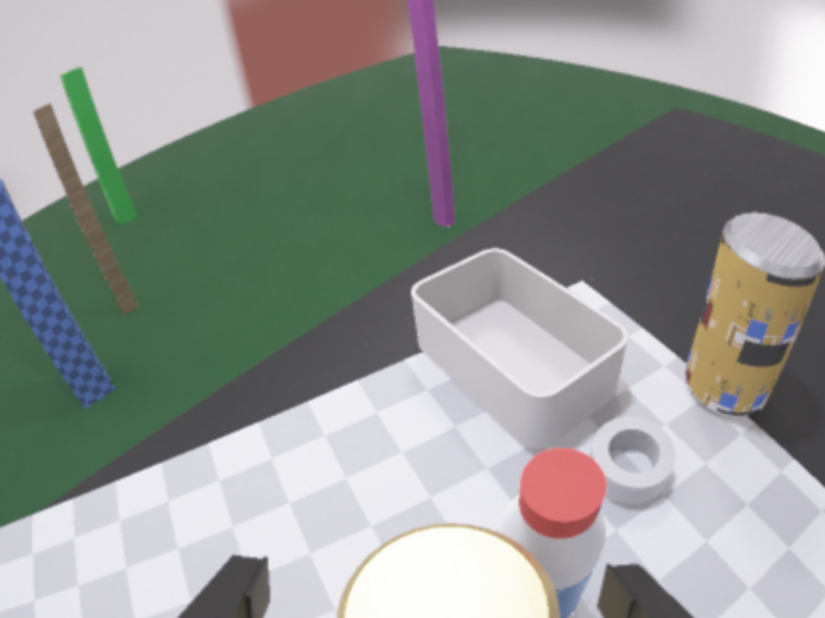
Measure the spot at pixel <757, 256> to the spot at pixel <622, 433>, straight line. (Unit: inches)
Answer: 5.1 inches
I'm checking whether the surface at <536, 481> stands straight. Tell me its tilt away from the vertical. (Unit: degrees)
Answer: 90 degrees
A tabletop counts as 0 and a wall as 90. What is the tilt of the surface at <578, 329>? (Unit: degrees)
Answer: 90 degrees
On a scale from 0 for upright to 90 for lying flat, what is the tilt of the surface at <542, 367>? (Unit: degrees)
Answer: 90 degrees
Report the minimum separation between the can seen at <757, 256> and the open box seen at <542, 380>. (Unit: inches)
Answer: 2.0 inches
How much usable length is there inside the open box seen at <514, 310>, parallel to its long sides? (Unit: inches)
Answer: 5.2 inches
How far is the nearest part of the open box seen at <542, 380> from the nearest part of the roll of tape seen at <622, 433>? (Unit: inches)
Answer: 0.8 inches
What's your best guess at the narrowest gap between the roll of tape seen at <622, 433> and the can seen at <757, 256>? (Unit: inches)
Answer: 2.0 inches
